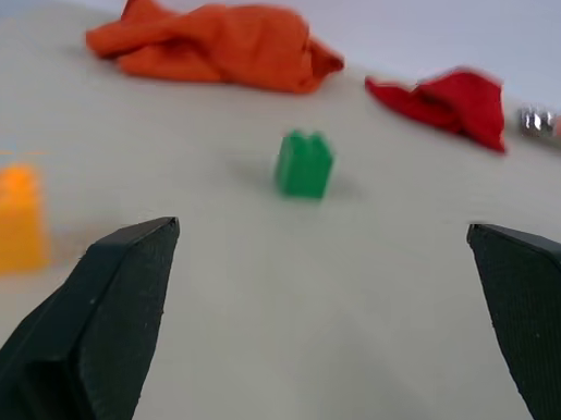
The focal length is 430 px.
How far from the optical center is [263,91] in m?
0.51

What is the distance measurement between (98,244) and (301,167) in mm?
227

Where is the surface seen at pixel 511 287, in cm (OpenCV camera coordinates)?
(4.6, 1.6, 8.3)

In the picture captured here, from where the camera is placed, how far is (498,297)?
0.289 ft

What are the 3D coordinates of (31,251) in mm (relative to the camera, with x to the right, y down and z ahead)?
(-112, 19, 195)

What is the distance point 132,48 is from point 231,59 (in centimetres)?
10.5

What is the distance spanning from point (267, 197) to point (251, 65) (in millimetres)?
232

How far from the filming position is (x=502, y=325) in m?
0.09

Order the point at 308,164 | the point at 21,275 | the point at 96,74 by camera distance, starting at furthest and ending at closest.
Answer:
the point at 96,74, the point at 308,164, the point at 21,275

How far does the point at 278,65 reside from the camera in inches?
19.15

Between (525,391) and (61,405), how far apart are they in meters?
0.08

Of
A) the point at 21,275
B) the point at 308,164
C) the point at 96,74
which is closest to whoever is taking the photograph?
the point at 21,275

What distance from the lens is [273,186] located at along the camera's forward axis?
0.33 m

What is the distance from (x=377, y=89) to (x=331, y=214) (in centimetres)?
35.6

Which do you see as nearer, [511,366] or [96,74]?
[511,366]

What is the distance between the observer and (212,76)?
18.91 inches

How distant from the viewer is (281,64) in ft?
1.60

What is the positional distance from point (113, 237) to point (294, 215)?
219 mm

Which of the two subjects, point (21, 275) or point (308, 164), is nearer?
point (21, 275)

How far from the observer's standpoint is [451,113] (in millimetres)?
517

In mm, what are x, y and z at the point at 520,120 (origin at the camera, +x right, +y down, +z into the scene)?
(335, -126, 586)

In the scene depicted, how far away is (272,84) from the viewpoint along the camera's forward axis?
0.49 metres

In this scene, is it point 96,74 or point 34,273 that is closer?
point 34,273
